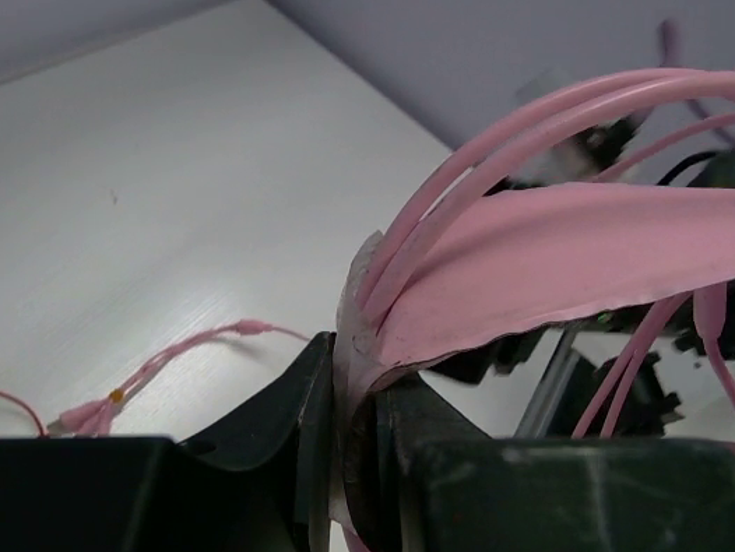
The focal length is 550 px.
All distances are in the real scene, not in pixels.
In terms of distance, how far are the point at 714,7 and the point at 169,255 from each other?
65.7cm

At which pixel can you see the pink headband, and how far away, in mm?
[556, 255], 111 mm

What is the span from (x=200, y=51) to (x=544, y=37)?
1.537 feet

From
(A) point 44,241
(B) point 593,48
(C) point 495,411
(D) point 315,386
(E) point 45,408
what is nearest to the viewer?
(D) point 315,386

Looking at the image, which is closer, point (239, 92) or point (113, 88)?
point (113, 88)

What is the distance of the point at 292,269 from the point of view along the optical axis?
2.069 feet

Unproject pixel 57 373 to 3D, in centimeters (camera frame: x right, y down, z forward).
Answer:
(-27.0, 8.5, 47.7)

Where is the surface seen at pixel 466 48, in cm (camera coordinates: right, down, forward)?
(14.1, -32.6, 78.2)

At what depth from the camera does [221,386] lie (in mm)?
527

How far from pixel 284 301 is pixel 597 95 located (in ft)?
1.663

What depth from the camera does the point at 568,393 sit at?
667mm

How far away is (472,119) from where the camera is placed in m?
0.837

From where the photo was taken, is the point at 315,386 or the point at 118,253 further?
the point at 118,253

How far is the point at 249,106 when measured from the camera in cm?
74.5

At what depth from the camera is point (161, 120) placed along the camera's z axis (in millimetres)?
674

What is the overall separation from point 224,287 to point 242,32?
44.7 cm

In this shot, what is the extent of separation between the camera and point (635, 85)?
4.79 inches

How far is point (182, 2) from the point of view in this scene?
0.781 meters
